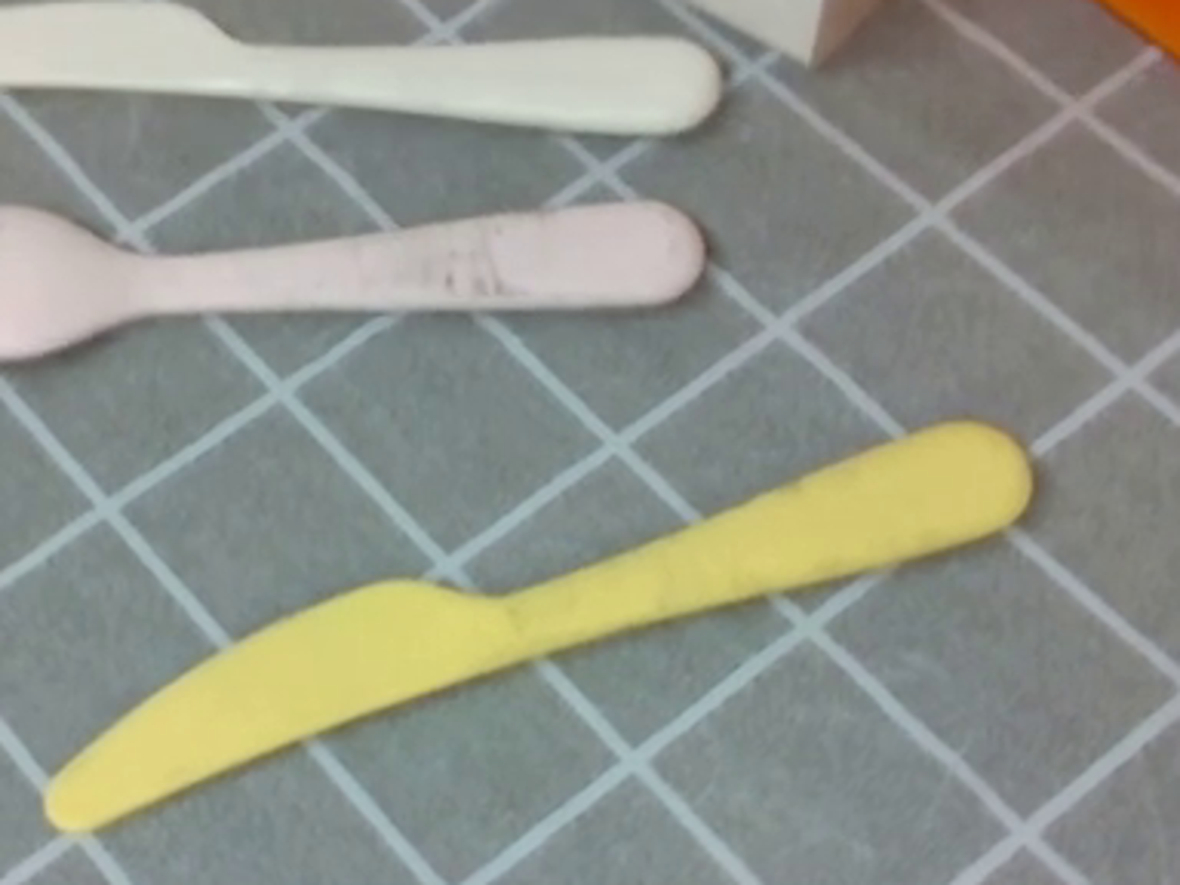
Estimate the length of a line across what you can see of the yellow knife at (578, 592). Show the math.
Physical span ≈ 17.2 cm
Endpoints: (77, 757), (1020, 448)
Span in pixels = √((1020 − 77)² + (757 − 448)²) = 992 px
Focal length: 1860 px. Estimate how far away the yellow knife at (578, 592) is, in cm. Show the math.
Depth = focal length × physical span ÷ span in pixels = 1860 × 17.2 ÷ 992 = 32.2 cm
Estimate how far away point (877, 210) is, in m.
0.360
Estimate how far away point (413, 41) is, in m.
0.385
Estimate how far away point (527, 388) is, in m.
0.346
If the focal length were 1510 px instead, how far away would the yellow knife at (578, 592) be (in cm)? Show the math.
Depth = focal length × physical span ÷ span in pixels = 1510 × 17.2 ÷ 992 = 26.2 cm
